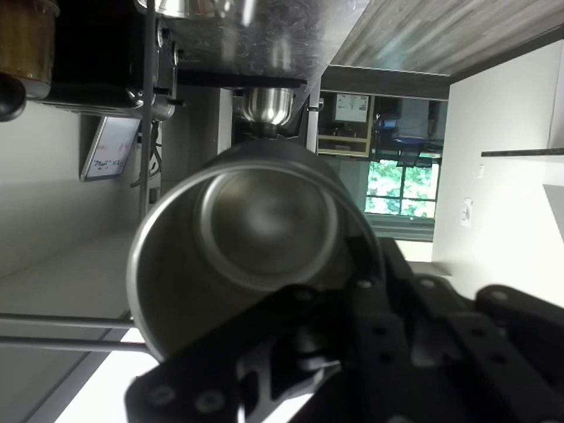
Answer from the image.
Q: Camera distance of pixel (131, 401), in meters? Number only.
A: 0.080
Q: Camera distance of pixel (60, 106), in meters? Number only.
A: 0.804
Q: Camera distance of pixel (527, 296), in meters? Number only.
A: 0.118
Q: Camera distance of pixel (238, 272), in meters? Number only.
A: 0.218
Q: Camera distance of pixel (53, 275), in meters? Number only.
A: 0.881
